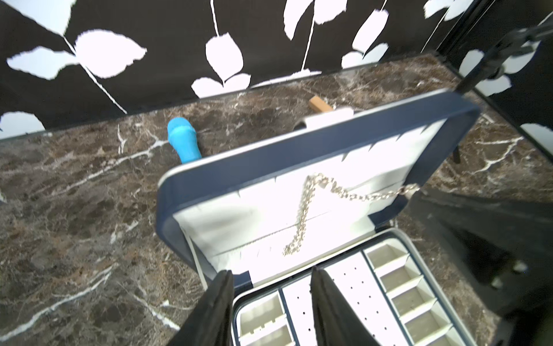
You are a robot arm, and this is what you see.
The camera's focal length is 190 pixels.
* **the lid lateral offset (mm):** left: 18
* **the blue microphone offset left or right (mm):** left: 159
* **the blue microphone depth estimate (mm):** 342
